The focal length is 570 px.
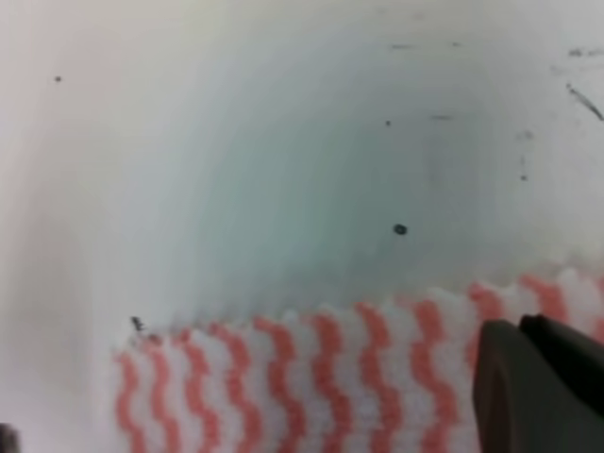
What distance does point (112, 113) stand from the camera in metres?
0.228

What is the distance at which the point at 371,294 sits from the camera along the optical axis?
0.563 feet

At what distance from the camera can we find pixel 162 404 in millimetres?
193

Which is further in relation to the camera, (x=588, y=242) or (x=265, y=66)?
(x=265, y=66)

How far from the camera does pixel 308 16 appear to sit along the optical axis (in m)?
0.199

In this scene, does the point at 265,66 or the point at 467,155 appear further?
the point at 265,66

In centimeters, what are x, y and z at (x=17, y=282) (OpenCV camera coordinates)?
(-11.0, 1.6, 23.2)

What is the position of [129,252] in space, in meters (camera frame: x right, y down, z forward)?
(-0.059, 0.003, 0.211)

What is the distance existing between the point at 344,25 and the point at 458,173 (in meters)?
0.065

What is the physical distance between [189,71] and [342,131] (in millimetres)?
69

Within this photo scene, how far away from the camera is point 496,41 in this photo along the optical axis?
170mm

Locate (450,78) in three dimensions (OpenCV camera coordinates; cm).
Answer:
(4.8, -4.9, 17.4)

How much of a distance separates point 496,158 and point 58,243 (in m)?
0.164

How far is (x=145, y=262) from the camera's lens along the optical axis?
207 millimetres

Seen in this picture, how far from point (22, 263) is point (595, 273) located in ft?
0.670

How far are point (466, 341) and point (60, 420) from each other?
14.7 centimetres

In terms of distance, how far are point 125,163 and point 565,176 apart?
152mm

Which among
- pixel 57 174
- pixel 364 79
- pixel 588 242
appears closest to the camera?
pixel 588 242

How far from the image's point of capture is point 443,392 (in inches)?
6.15

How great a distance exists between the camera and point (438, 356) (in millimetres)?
158

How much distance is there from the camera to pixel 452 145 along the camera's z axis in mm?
169

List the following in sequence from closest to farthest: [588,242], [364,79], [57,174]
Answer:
[588,242] → [364,79] → [57,174]

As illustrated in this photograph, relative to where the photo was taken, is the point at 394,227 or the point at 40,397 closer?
the point at 394,227
